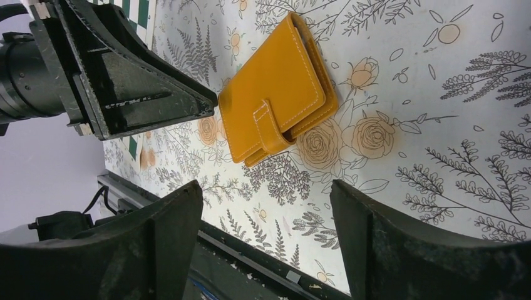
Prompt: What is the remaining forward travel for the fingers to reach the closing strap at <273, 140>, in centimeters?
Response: 5

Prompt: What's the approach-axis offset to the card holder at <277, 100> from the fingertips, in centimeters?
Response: 7

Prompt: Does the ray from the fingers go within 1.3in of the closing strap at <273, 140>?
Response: yep

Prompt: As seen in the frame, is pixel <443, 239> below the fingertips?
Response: yep

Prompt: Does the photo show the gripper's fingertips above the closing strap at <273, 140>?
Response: nope

